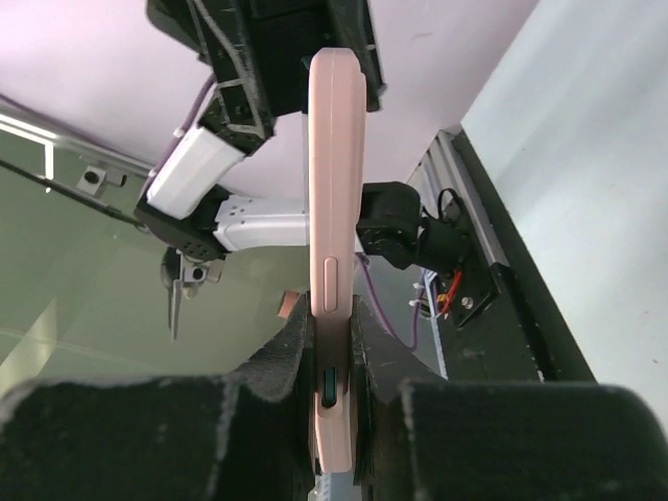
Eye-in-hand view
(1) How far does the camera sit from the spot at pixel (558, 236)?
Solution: ~38.4 centimetres
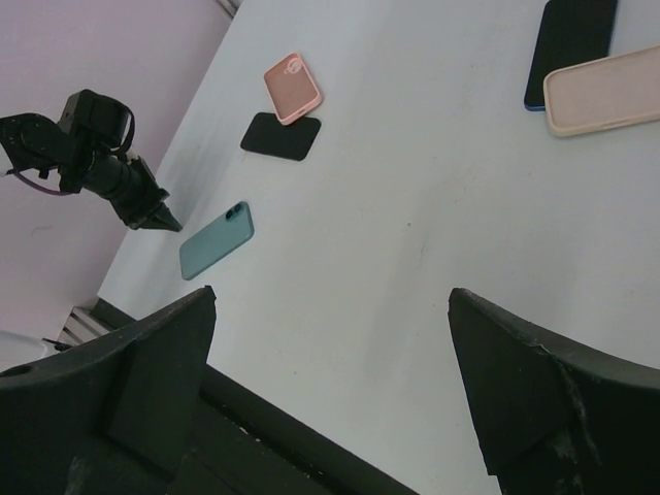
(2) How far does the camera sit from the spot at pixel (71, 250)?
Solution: ~76.0 centimetres
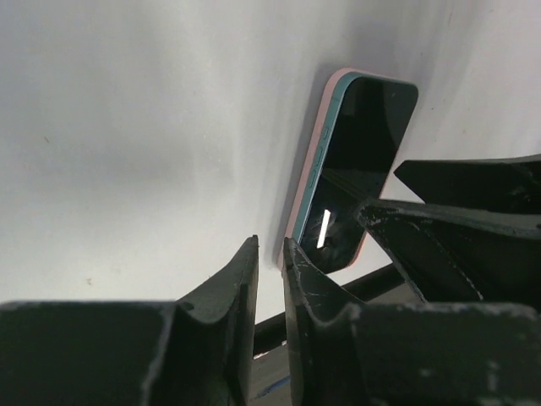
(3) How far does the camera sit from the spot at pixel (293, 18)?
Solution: ~16.2 centimetres
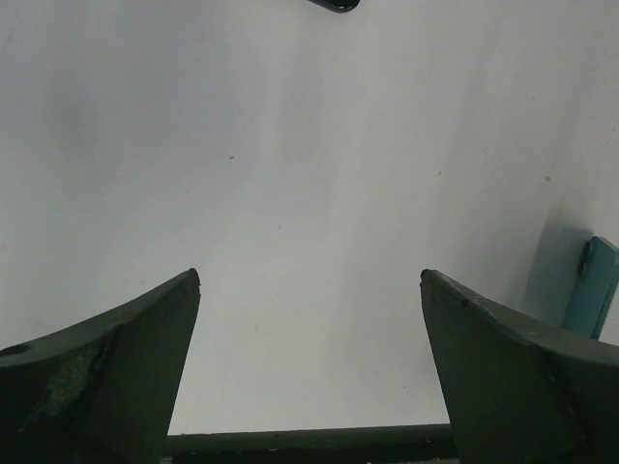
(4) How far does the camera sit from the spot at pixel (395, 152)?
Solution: ~26.6 centimetres
